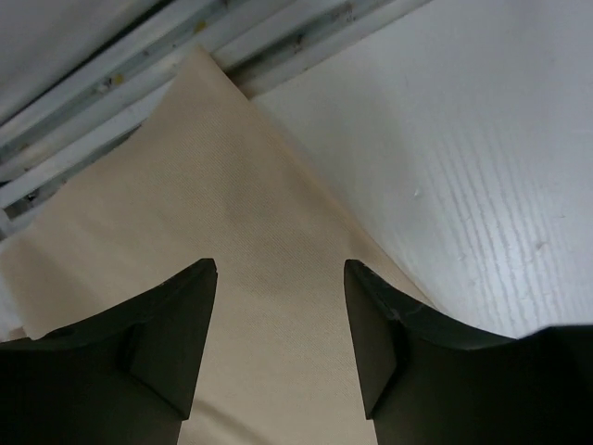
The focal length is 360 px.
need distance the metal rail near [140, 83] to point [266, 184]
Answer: Approx. 11 centimeters
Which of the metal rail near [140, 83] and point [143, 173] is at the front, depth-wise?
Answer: Point [143, 173]
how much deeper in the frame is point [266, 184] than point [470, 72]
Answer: Approx. 3 centimeters
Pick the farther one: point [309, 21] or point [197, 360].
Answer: Point [309, 21]
